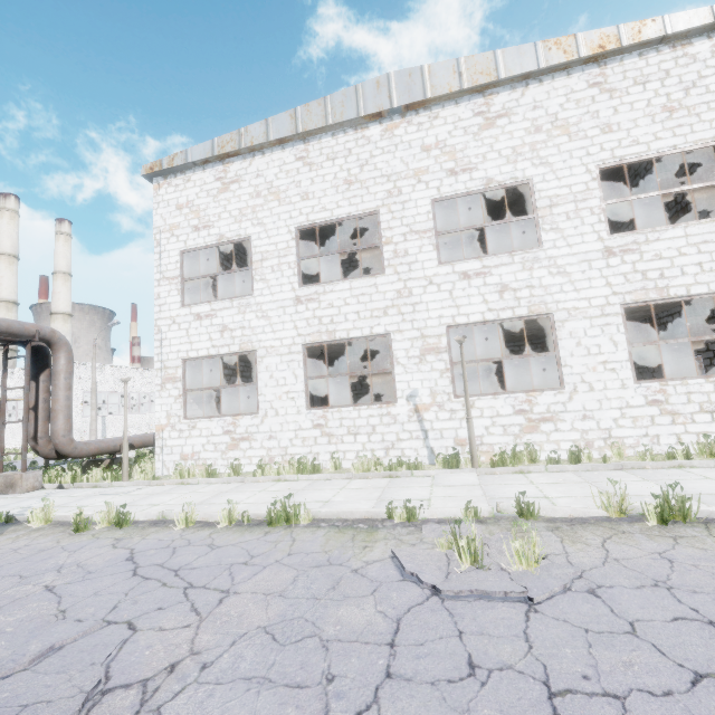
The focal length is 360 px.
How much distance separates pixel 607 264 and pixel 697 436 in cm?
480

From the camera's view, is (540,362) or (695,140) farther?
(540,362)

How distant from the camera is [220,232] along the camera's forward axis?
1266cm

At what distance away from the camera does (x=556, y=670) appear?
2.38 metres

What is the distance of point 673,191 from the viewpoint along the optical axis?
9469 mm

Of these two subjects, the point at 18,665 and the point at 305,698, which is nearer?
the point at 305,698

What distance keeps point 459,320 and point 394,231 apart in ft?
11.3

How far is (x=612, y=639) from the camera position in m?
2.63

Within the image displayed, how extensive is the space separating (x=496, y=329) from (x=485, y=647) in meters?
13.1

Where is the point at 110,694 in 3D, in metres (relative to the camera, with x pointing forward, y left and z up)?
(2.50, 1.73, -2.36)

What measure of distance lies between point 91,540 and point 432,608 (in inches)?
228

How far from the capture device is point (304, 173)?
12117mm

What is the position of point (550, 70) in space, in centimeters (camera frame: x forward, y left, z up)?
(1043, -562, 836)

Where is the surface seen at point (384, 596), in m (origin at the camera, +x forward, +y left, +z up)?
(3.47, -0.27, -2.32)

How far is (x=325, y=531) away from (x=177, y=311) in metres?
10.4

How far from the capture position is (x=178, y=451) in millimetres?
12125

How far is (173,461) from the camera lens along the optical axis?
39.8ft

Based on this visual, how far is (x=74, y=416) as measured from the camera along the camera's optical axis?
32969 mm

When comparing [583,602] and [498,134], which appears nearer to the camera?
[583,602]

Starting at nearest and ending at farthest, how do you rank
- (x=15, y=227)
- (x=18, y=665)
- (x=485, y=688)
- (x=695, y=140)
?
(x=485, y=688) < (x=18, y=665) < (x=695, y=140) < (x=15, y=227)

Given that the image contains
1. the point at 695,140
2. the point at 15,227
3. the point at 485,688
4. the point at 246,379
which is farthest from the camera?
the point at 15,227

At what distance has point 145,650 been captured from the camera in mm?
2943

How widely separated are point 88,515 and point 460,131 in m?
13.8
